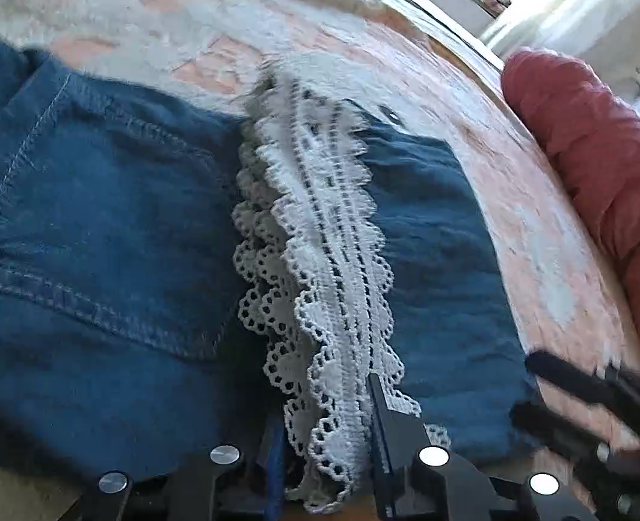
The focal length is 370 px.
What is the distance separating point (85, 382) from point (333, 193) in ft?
0.397

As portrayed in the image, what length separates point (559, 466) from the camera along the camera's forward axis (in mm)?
184

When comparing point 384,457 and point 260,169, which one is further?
point 260,169

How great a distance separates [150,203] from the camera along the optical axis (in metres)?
0.132

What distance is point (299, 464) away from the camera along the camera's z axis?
0.093 metres

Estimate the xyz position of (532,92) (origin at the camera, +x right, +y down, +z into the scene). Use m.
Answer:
(0.509, -0.422, 0.726)

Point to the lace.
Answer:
(320, 271)

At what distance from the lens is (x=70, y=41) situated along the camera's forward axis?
6.84 inches

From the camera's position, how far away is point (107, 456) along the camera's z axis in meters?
0.073

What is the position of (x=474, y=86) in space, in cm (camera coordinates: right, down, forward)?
(31.3, -36.5, 65.6)

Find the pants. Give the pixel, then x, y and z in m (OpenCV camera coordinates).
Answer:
[91, 234], at (-0.076, -0.010, 0.107)

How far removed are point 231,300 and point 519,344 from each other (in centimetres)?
17.5

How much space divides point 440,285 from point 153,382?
148 millimetres

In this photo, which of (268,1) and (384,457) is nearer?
(384,457)

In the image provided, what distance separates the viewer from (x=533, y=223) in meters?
0.412

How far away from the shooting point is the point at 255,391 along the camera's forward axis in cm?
11.5

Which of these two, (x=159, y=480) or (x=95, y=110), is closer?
(x=159, y=480)

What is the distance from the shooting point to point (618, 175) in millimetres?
557

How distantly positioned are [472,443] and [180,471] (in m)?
0.134
